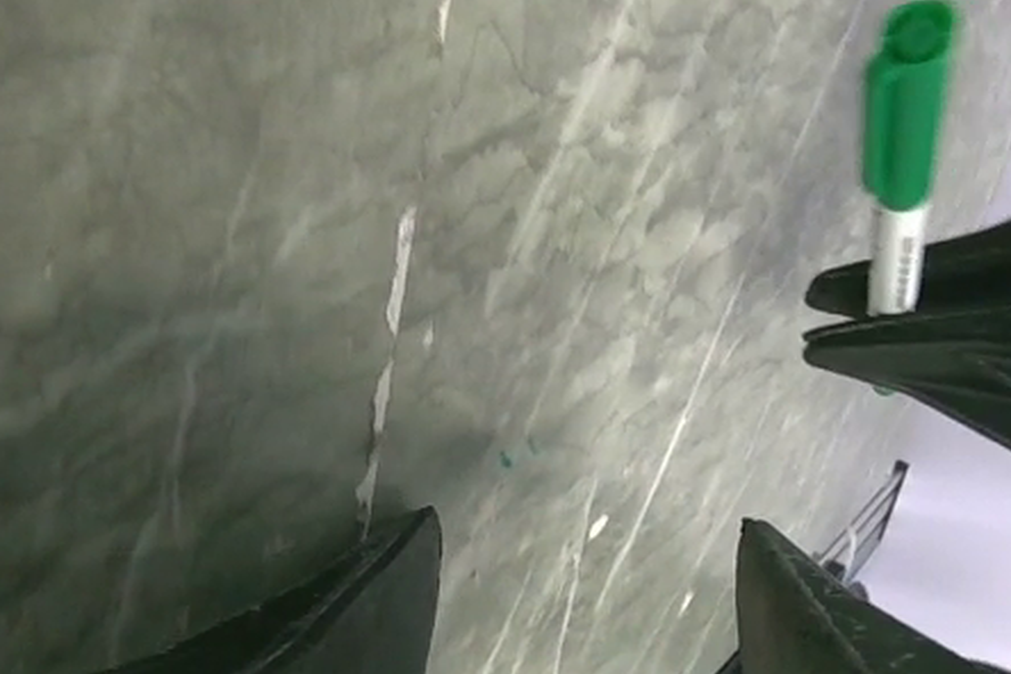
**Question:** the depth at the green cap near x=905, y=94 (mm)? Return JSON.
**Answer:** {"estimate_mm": 137}

